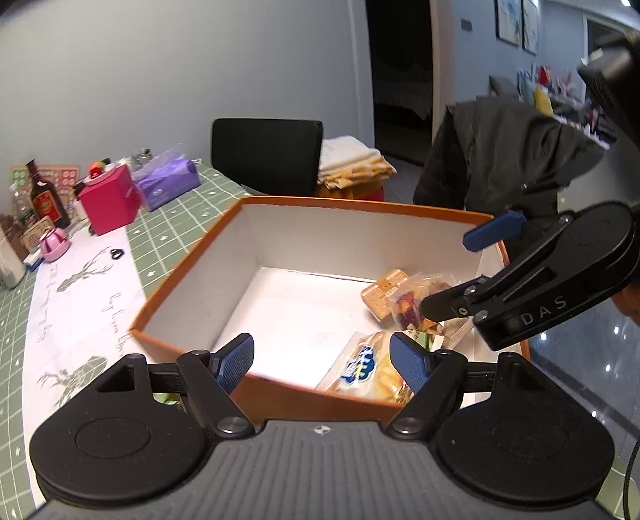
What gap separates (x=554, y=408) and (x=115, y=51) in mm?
1086

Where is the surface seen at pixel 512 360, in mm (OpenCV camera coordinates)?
(65, 32, 83)

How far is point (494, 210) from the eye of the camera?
0.513 metres

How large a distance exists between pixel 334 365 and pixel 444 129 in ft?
2.138

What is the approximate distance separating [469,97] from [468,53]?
388mm

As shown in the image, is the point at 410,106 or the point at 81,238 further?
the point at 410,106

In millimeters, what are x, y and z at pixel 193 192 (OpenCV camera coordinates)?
(-316, -181, 666)

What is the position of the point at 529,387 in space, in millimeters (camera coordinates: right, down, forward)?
(64, 37, 71)

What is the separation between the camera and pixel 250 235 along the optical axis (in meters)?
0.381

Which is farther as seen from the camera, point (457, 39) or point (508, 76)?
point (508, 76)

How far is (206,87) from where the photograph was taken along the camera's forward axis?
813 mm

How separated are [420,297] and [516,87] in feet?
11.491

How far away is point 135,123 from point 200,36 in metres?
0.358

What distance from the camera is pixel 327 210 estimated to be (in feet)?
1.086

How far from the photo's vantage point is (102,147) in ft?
2.252

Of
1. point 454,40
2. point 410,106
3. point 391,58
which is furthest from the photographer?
point 410,106

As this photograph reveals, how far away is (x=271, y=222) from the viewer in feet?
1.195

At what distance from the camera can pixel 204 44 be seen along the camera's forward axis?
722 mm

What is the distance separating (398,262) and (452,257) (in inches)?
2.59

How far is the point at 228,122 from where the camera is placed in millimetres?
738

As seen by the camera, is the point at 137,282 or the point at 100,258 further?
the point at 100,258

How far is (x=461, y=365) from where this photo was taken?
8.7 cm

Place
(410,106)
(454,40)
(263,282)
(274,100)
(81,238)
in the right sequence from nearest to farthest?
(263,282), (81,238), (274,100), (454,40), (410,106)
